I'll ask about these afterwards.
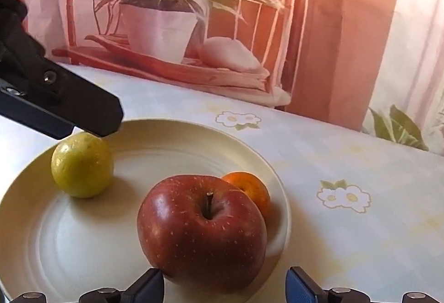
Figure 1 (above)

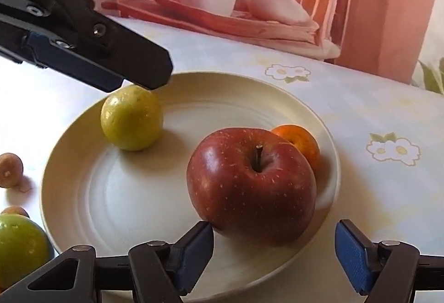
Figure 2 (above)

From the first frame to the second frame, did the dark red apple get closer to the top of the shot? yes
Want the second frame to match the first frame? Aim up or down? up
